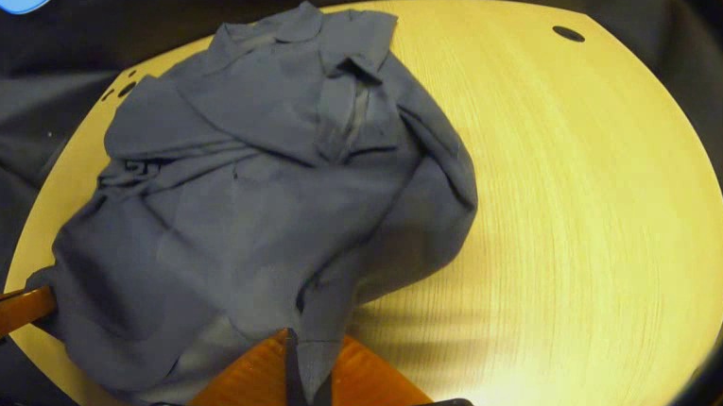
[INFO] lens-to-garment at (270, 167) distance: 255 mm
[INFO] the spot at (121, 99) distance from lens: 458 mm
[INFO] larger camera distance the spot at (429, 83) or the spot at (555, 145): The spot at (429, 83)
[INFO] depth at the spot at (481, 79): 291 mm
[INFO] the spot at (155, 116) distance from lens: 285 mm
